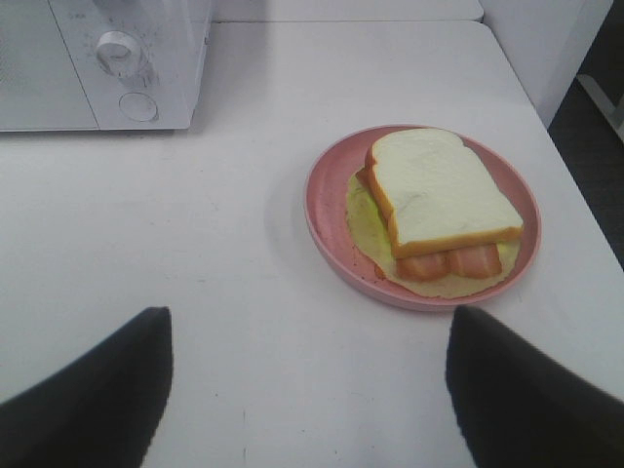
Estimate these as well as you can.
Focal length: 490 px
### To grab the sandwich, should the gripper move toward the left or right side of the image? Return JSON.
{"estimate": "right"}

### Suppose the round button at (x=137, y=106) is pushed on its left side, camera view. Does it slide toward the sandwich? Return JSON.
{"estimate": "yes"}

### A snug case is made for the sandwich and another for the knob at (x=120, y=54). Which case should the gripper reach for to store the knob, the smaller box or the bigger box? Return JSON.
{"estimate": "the smaller box"}

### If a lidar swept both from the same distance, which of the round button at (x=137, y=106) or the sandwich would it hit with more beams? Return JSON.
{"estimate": "the sandwich"}

